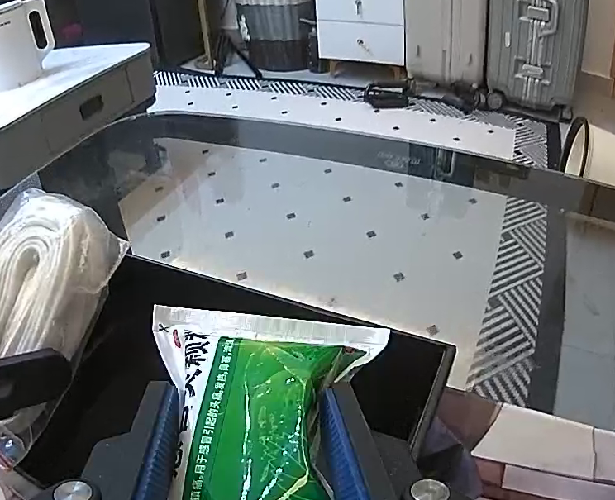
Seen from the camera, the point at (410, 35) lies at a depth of 170 cm.
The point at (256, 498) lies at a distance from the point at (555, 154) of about 159 cm.
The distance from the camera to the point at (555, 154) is 143 cm.
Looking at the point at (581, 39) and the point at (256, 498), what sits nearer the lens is the point at (256, 498).
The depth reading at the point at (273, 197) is 45 cm.
